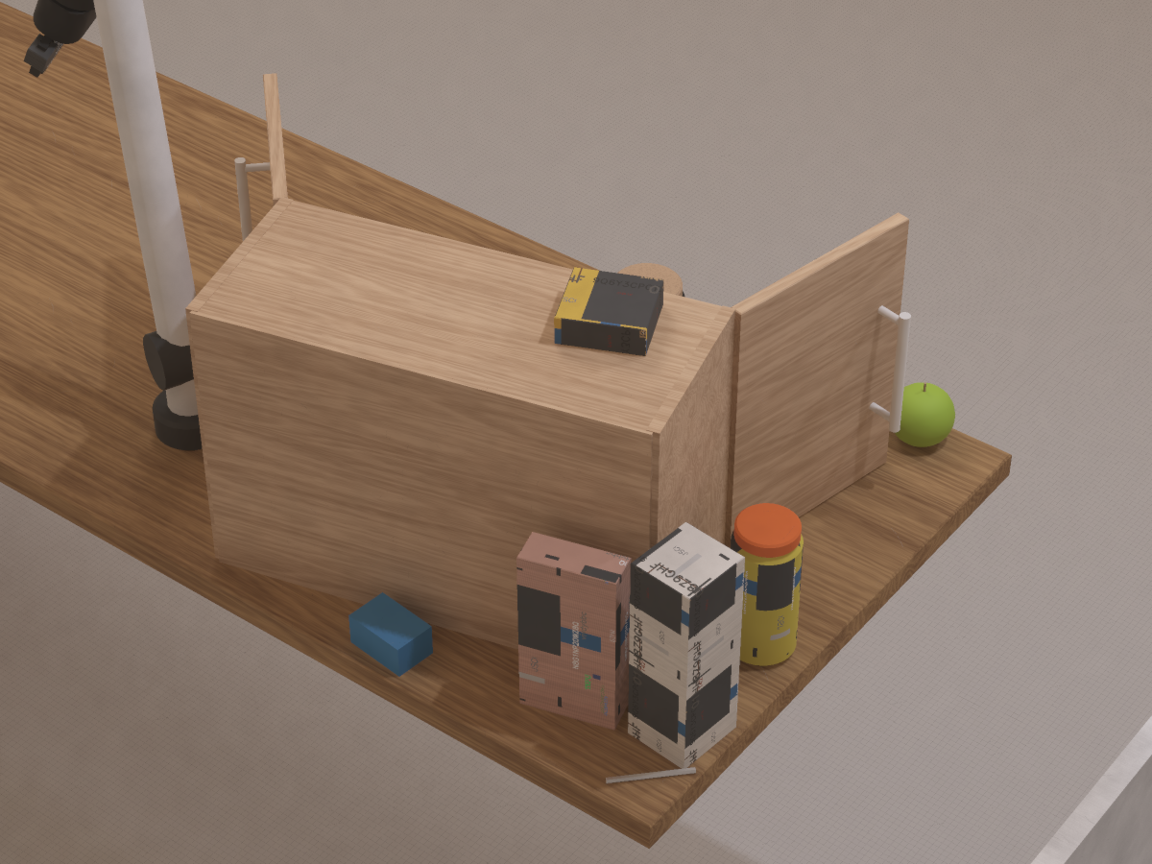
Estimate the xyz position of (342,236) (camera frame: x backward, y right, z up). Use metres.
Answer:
(-2.460, -0.213, 0.178)

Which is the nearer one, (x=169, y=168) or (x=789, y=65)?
(x=169, y=168)

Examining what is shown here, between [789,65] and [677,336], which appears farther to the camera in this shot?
[789,65]

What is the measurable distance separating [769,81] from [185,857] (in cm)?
196.2

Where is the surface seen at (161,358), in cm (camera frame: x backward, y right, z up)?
(-261.6, -40.2, 7.1)

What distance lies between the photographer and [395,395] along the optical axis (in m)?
2.335

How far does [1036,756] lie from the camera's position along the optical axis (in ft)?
11.494

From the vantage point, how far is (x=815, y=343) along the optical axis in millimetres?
2475

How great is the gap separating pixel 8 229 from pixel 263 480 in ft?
2.189

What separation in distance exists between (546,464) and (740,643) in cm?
27.1

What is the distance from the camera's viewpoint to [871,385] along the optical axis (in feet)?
8.460

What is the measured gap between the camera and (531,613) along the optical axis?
7.686 ft

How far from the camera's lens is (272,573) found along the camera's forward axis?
254.6 centimetres

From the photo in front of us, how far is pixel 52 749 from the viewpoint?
3516 mm

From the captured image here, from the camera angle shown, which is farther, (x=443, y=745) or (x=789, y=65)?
(x=789, y=65)

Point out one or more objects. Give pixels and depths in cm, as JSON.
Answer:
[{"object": "block", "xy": [391, 634], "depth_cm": 244.2}]

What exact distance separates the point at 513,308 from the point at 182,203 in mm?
760

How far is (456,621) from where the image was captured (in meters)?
2.484
